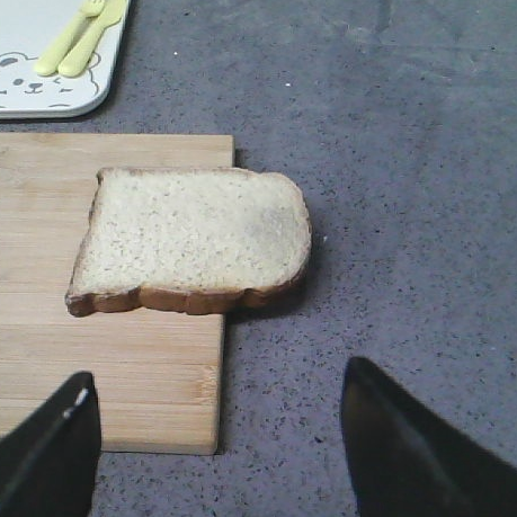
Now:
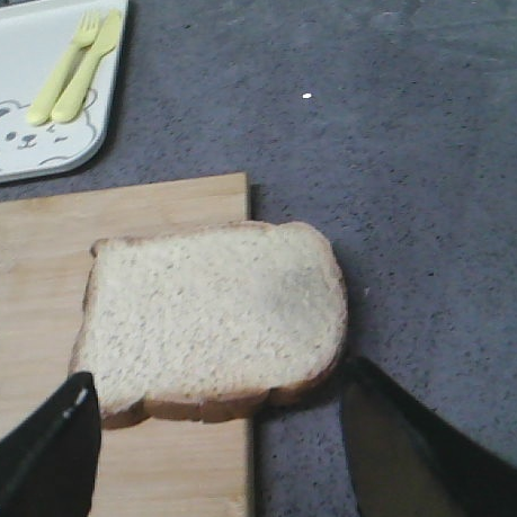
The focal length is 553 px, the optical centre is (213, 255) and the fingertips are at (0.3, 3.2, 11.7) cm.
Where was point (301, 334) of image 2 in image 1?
[273, 254]
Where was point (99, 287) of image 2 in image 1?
[104, 204]
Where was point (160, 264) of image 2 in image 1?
[158, 191]
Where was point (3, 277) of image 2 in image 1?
[13, 191]
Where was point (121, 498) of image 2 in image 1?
[112, 361]
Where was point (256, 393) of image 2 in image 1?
[233, 291]
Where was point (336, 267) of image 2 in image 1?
[304, 209]
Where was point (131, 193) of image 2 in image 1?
[130, 139]
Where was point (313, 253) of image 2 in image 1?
[287, 198]
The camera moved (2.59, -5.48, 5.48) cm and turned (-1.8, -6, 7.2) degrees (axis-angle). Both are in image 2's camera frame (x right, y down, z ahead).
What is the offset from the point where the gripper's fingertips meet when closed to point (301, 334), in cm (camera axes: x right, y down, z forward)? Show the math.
Match in image 1: (273, 254)
Lens distortion: small
With the camera's turn undone = (273, 254) rotated by (1.8, 6, -7.2) degrees = (331, 225)
Parallax in y = 225 - 334 = -109 px
Pixels from centre = 225 - 255 = -30 px
Depth = (focal length * move down - pixels from centre * move ahead) / parallax = (553 * (-5.48) - (-30) * 5.48) / (-109) = (-3030.44 - (-164.4)) / (-109) = -2866.04 / (-109) = 26.3 cm
Right of the camera = (x - centre x) * depth / focal length = (301 - 213) * 26.3 / 553 = 4.2 cm
Down from the camera = (y - centre y) * depth / focal length = (334 - 255) * 26.3 / 553 = 3.8 cm
Offset = (right, down, depth) - fingertips = (4.2, 3.8, 26.3) - (0.3, 3.2, 11.7) = (3.9, 0.6, 14.6) cm
Between the fingers? no
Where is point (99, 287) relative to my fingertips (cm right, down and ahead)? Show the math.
Match in image 1: (104, 204)
Lens distortion: small
With the camera's turn undone = (104, 204) rotated by (1.8, 6, -7.2) degrees = (156, 198)
Parallax in y = 198 - 287 = -89 px
Pixels from centre = 198 - 255 = -57 px
Depth = (focal length * move down - pixels from centre * move ahead) / parallax = (553 * (-5.48) - (-57) * 5.48) / (-89) = (-3030.44 - (-312.36)) / (-89) = -2718.08 / (-89) = 30.5 cm
Right of the camera = (x - centre x) * depth / focal length = (99 - 213) * 30.5 / 553 = -6.3 cm
Down from the camera = (y - centre y) * depth / focal length = (287 - 255) * 30.5 / 553 = 1.8 cm
Offset = (right, down, depth) - fingertips = (-6.3, 1.8, 30.5) - (0.3, 3.2, 11.7) = (-6.6, -1.4, 18.8) cm
Between the fingers? no
